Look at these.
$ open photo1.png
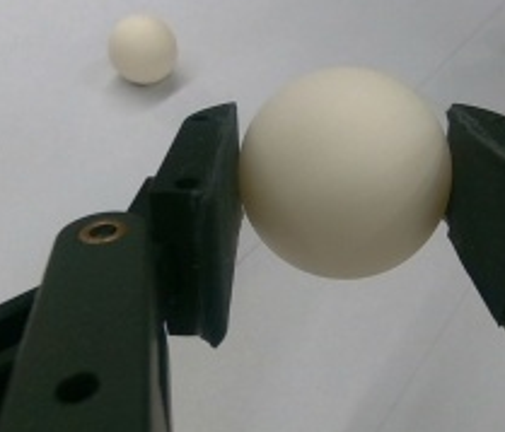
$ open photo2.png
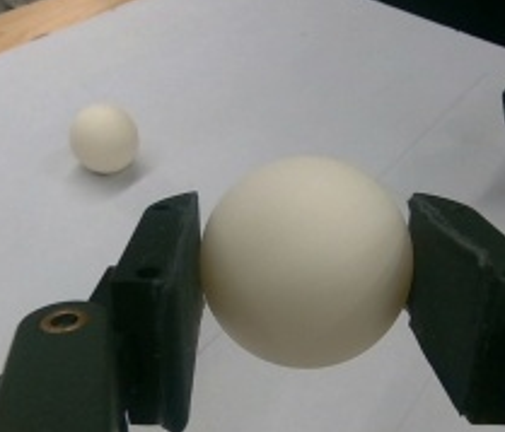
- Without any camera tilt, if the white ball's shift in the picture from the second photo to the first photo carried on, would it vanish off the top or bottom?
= top
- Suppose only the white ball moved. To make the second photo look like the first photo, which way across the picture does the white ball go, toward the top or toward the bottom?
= toward the top
